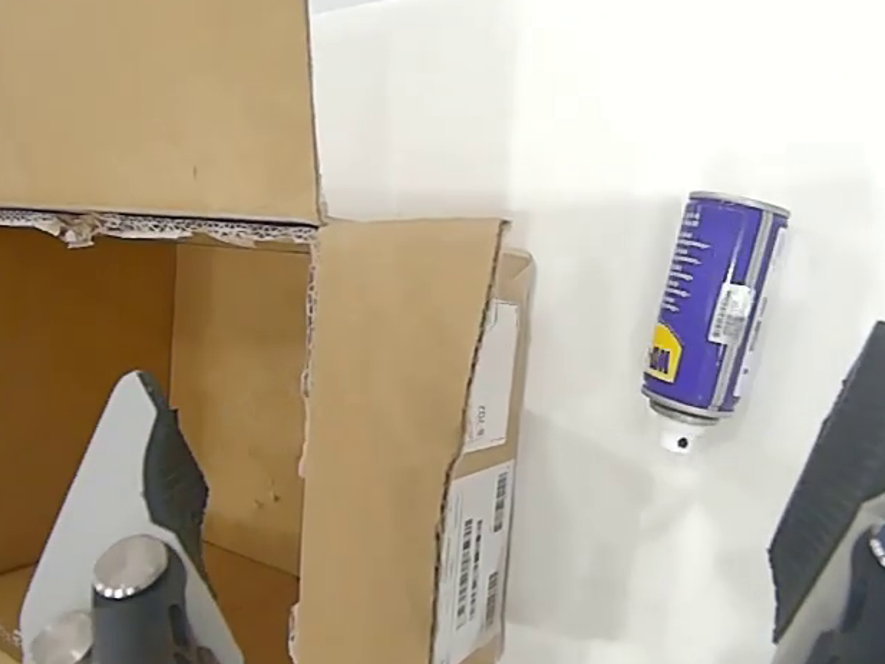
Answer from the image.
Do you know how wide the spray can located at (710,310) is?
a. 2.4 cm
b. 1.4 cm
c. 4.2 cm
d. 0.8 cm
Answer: c
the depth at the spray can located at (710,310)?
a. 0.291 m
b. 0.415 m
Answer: a
